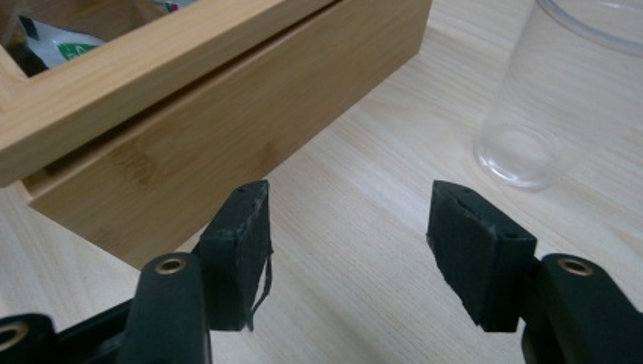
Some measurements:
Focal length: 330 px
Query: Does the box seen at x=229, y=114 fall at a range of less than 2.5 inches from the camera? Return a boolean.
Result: False
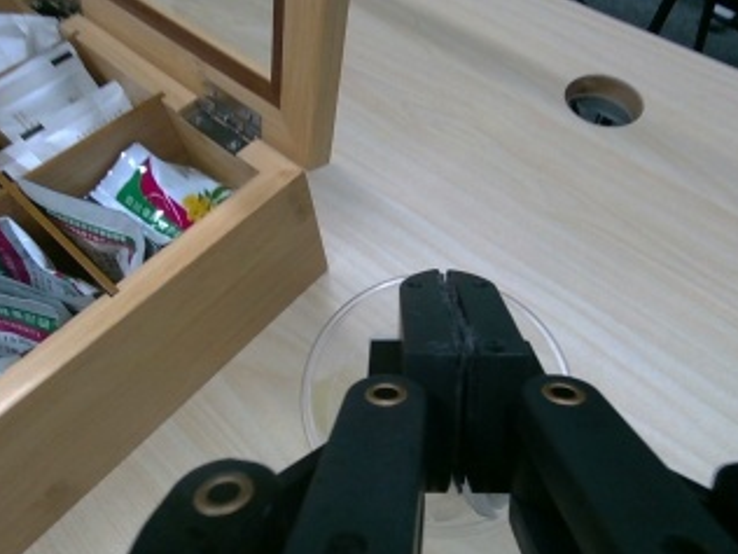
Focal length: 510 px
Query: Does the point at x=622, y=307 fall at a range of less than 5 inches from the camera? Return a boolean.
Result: False
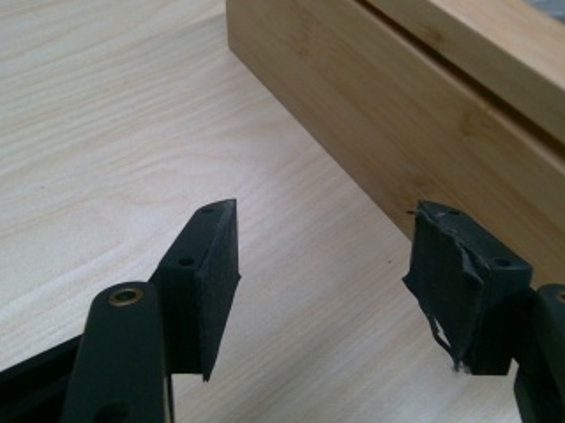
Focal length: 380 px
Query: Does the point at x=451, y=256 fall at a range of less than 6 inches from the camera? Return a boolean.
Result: True
